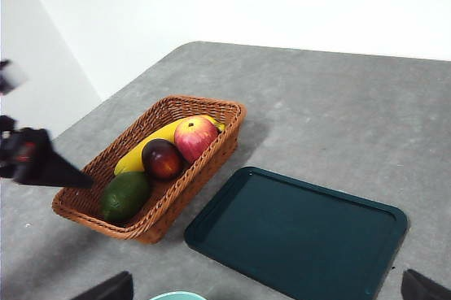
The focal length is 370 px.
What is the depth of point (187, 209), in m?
0.554
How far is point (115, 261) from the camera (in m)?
0.514
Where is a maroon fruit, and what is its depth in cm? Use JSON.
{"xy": [161, 158], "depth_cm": 55.9}
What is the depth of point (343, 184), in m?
0.523
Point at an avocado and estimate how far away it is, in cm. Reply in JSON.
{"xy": [124, 196], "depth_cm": 51.9}
